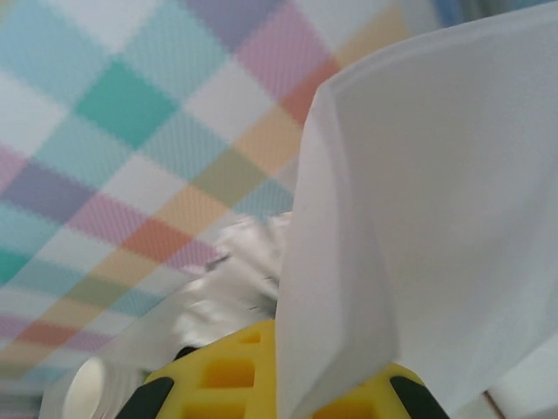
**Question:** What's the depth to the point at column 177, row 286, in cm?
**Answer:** 68.3 cm, roughly.

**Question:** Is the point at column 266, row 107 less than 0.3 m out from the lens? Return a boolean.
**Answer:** False

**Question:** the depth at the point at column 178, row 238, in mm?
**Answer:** Depth: 586 mm.

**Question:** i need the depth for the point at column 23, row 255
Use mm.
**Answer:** It's roughly 527 mm from the lens.

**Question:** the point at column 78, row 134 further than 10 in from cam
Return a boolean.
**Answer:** True

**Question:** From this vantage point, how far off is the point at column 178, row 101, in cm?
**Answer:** Roughly 41.5 cm.

